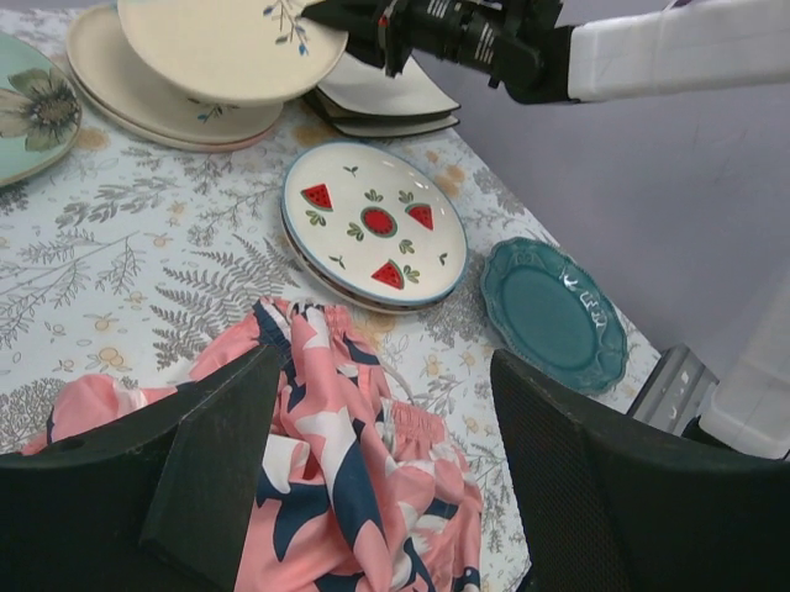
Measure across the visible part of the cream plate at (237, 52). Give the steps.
Real size ≈ 18.1 cm
Opposite edges: (136, 53), (342, 53)
Apparent size = 342 - 136 = 206 px
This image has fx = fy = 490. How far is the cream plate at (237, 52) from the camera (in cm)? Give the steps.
Depth = focal length × real size / apparent size = 490 × 18.1 / 206 = 43.1 cm
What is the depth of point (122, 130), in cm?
44.9
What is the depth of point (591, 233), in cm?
67.7
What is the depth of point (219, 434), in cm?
9.9
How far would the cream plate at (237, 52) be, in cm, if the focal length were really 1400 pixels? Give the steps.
Depth = focal length × real size / apparent size = 1400 × 18.1 / 206 = 123.0 cm
